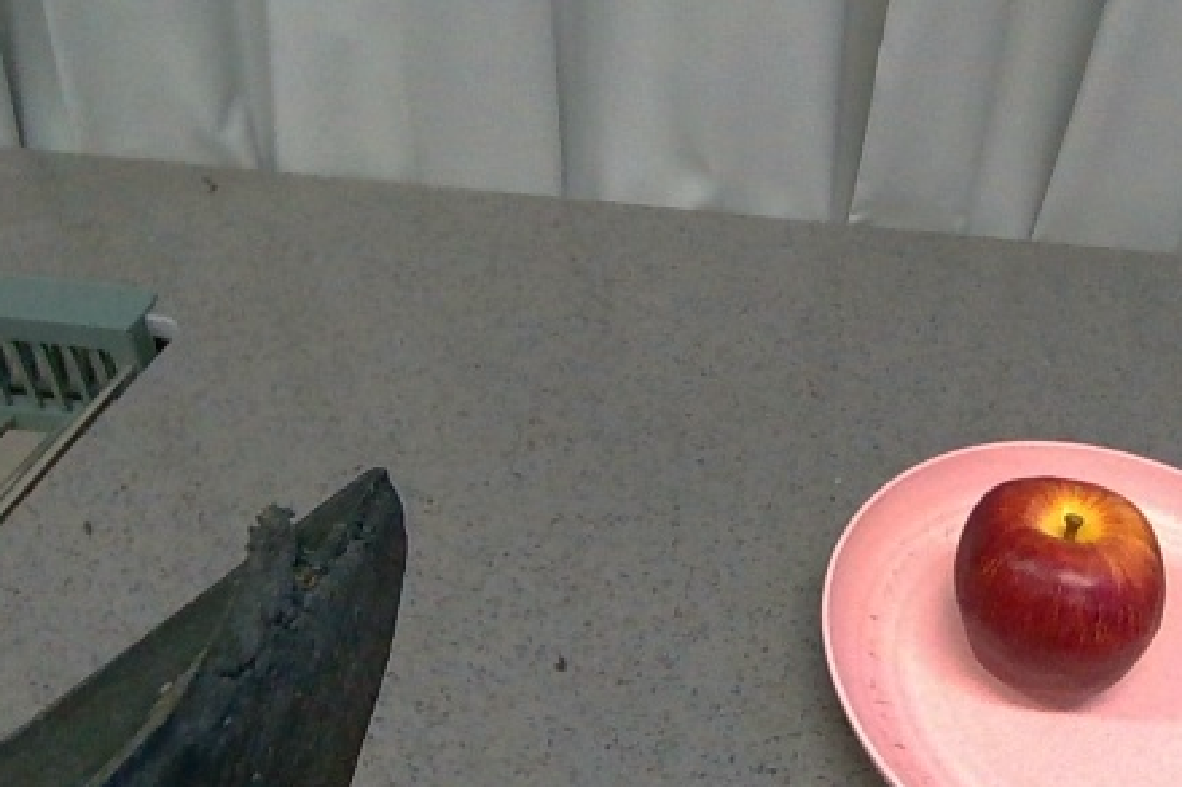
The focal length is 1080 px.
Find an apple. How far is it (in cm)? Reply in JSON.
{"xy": [1057, 565], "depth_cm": 38.3}
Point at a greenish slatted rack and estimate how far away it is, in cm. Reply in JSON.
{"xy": [1, 363], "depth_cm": 60.5}
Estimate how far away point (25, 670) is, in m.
0.408
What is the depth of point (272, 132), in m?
0.772
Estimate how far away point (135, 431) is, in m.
0.528
